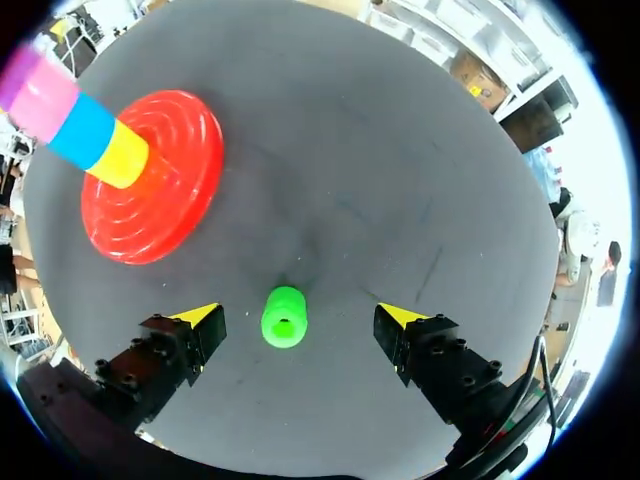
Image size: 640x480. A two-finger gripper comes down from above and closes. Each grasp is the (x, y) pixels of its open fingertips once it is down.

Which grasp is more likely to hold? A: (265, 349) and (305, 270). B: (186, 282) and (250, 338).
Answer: A

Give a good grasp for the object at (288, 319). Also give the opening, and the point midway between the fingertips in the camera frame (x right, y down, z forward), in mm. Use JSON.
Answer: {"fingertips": [[249, 307], [320, 313]], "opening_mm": 47, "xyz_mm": [-15, 51, 132]}

